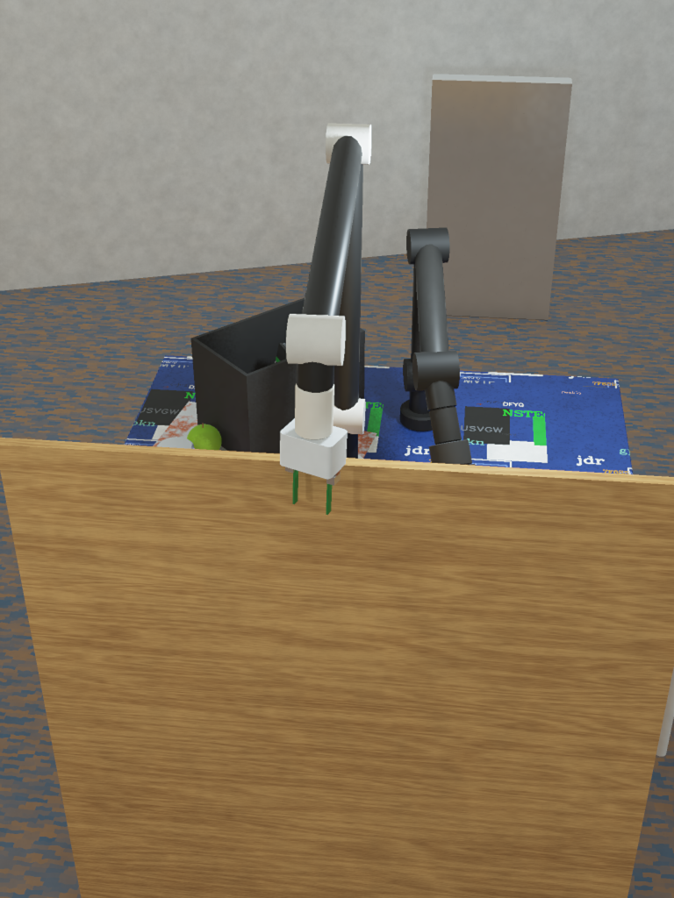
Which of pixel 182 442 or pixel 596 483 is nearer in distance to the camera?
pixel 596 483

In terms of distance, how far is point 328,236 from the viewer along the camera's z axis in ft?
6.225

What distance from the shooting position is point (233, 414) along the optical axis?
8.241 ft

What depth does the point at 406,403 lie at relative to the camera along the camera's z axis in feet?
8.792

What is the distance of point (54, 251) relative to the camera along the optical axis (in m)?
5.075

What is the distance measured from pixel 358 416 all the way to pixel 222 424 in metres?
0.333

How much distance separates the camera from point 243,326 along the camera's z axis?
8.567ft

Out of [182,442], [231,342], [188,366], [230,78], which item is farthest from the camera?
[230,78]

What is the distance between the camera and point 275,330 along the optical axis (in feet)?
8.769

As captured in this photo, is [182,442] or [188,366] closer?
[182,442]

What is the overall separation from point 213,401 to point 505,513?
0.878 meters

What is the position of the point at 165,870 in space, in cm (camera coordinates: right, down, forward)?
(-34.0, 83.6, 245.0)

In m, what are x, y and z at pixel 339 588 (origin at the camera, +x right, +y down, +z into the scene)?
(0.004, 0.226, 1.996)

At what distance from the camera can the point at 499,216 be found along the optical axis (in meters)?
4.660

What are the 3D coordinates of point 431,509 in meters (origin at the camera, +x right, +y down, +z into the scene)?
(0.144, 0.092, 1.888)

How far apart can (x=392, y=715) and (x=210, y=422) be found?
0.788 m

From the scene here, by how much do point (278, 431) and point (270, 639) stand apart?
585 millimetres

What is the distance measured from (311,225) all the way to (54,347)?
123.7 cm

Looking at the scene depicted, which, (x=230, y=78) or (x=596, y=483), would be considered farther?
(x=230, y=78)

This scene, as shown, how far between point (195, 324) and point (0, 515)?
1.339m

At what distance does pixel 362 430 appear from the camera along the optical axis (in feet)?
7.903

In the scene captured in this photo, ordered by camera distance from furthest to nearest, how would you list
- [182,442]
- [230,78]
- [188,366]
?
[230,78] → [188,366] → [182,442]

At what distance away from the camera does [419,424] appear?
2.638 metres
